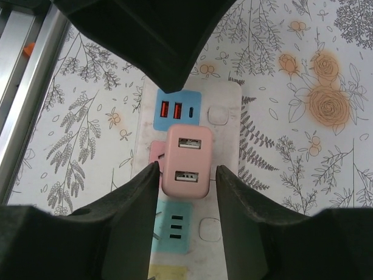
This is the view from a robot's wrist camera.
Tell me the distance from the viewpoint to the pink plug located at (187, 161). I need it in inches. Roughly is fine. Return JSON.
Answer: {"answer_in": 5}
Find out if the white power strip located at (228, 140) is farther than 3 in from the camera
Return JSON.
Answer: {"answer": true}
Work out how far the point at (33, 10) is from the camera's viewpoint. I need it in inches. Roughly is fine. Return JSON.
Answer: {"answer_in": 8}
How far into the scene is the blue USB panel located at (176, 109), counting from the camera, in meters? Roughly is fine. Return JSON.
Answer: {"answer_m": 0.18}
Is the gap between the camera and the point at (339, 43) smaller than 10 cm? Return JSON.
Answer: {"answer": false}
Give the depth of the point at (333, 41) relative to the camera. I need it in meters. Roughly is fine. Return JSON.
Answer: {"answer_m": 0.24}
